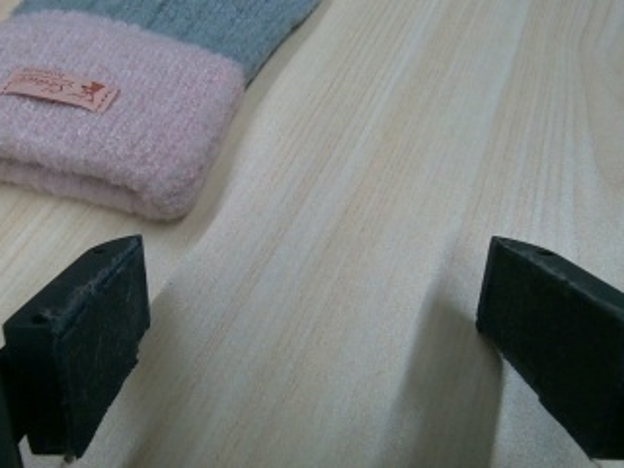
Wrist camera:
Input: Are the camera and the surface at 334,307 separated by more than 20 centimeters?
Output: no
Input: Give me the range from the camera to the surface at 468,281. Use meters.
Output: 0.112 meters
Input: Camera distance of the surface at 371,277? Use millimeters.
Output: 110 millimeters
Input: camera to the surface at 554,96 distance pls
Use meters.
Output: 0.146 meters
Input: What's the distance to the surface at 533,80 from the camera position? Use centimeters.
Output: 15.0 centimeters
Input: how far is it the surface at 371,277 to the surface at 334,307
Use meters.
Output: 0.013 meters
